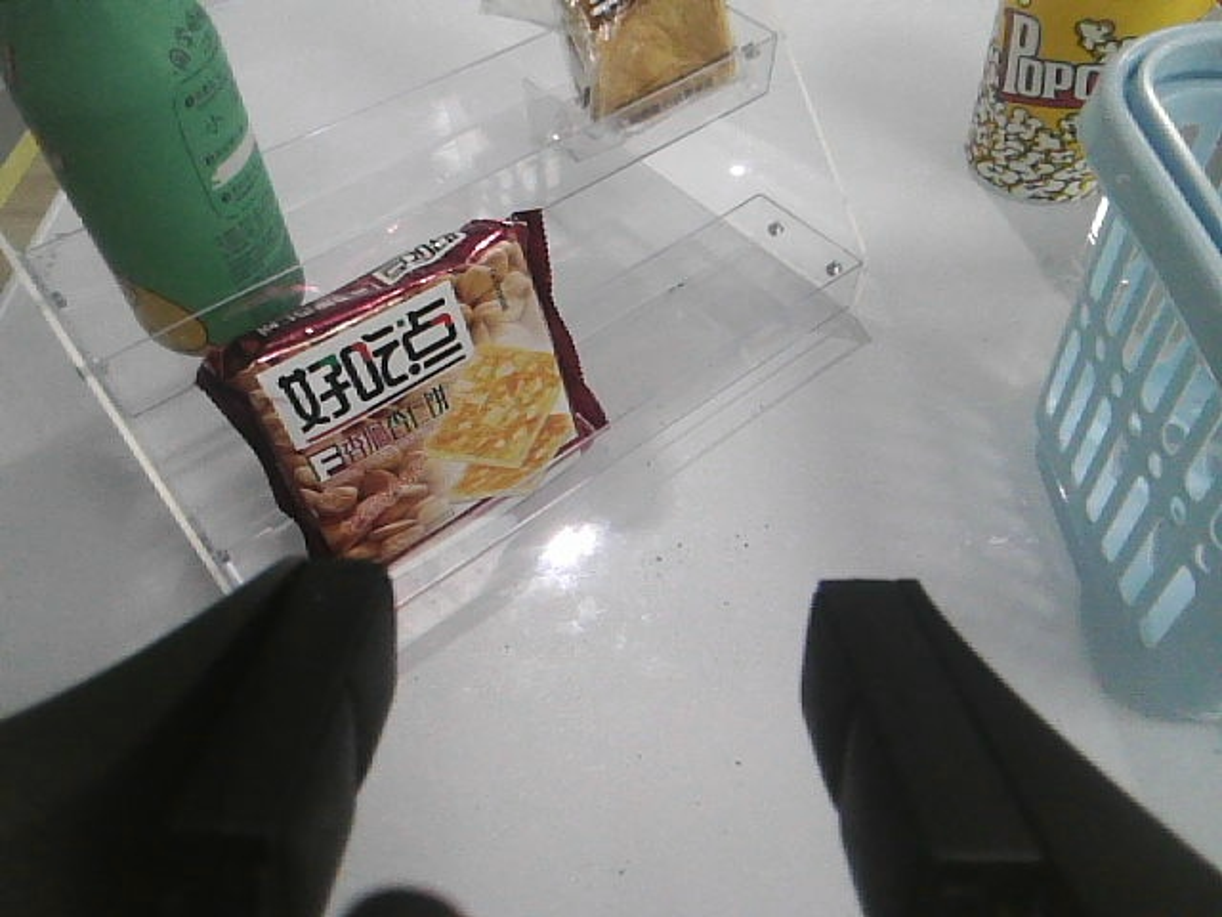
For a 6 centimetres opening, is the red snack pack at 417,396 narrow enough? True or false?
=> False.
